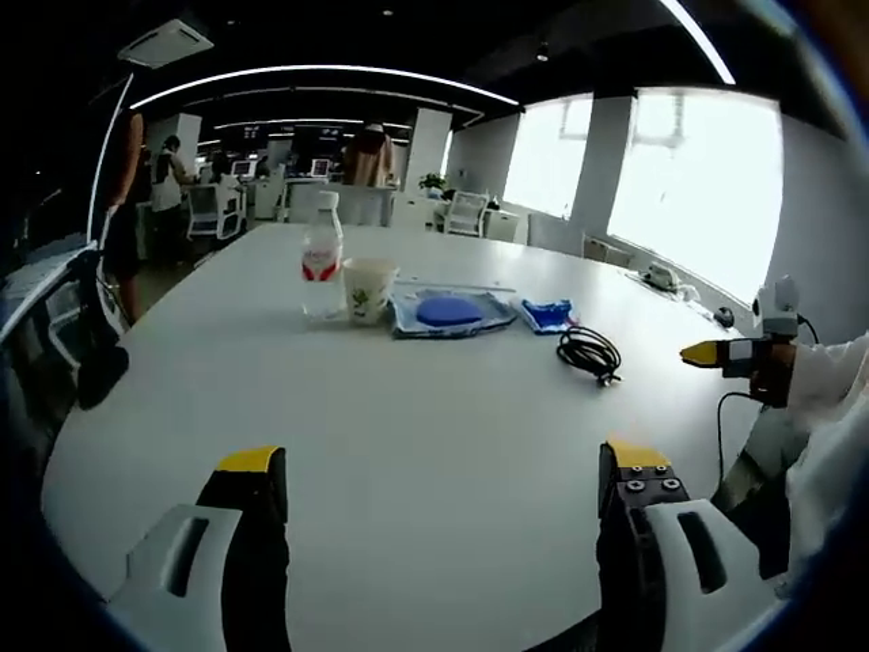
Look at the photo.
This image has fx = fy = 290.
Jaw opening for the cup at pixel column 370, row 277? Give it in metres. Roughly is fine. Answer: 0.06 m
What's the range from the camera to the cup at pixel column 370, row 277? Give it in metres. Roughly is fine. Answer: 0.36 m
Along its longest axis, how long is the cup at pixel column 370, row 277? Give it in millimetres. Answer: 96 mm
